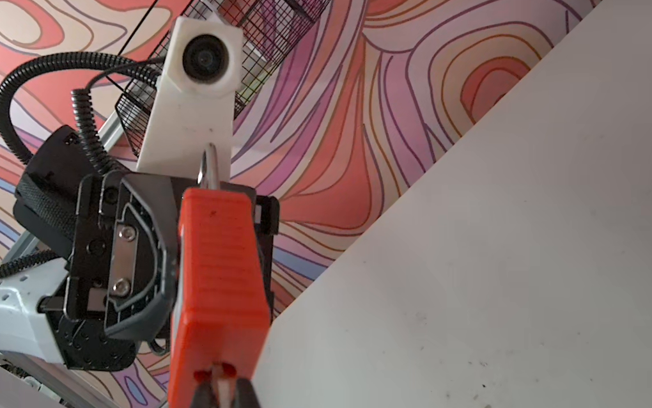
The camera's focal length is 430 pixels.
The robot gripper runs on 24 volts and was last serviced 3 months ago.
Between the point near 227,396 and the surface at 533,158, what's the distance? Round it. 0.50 m
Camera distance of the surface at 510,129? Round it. 0.58 m
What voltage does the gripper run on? The gripper runs on 24 volts.
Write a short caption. A robot gripper with a red-orange object beside a white surface.
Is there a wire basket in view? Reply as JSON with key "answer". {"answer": "yes"}
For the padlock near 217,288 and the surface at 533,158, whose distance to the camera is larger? the surface at 533,158
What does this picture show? It shows a black and white robot gripper with a red-orange object in front of it, next to a plain white surface and a colourful swirly pattern.
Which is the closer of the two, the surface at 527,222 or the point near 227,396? the point near 227,396
